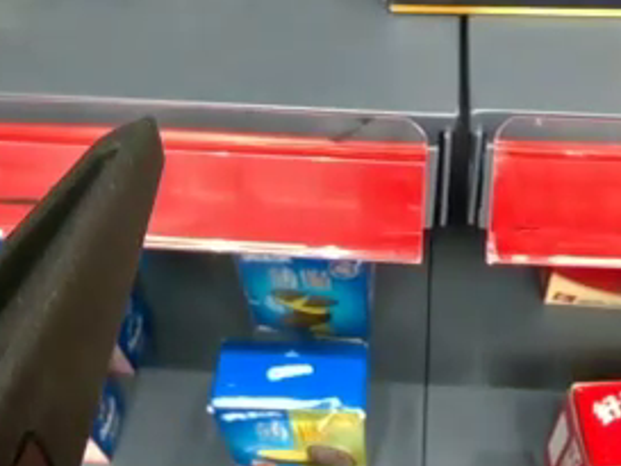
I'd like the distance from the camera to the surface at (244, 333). The surface at (244, 333) appears at a camera distance of 641 mm.
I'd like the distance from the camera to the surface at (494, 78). The surface at (494, 78) appears at a camera distance of 232 mm.
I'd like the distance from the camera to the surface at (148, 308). The surface at (148, 308) appears at a camera distance of 664 mm.
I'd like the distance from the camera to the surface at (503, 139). The surface at (503, 139) appears at a camera distance of 219 mm.
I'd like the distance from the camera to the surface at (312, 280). The surface at (312, 280) appears at a camera distance of 557 mm.
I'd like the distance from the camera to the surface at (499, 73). The surface at (499, 73) appears at a camera distance of 233 mm.
